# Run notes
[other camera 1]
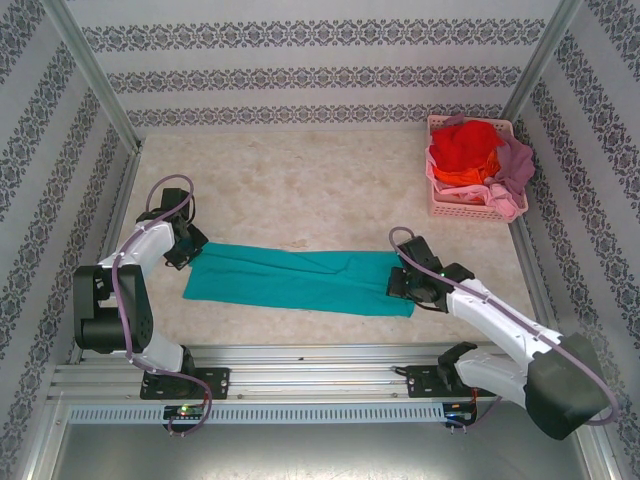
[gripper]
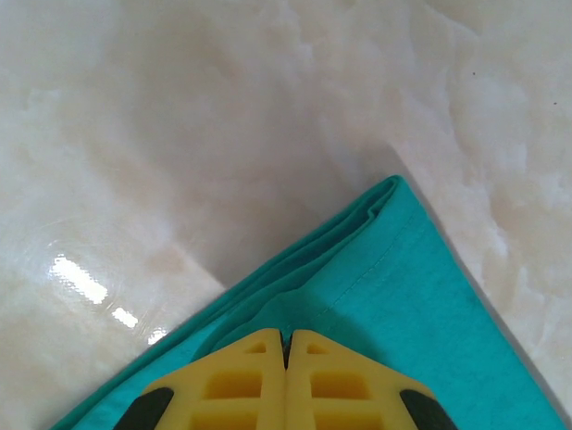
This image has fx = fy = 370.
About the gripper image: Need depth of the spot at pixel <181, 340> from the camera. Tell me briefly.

0.13 meters or so.

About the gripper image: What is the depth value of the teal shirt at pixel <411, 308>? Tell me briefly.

0.14 meters, roughly.

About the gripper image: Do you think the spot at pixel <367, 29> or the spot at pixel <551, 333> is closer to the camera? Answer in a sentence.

It looks like the spot at pixel <367, 29> is nearer.

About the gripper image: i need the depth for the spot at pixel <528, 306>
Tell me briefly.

0.15 meters, roughly.

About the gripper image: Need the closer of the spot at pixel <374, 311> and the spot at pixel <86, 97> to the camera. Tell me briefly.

the spot at pixel <86, 97>

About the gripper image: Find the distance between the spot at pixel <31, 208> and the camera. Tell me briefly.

0.12 meters from the camera.

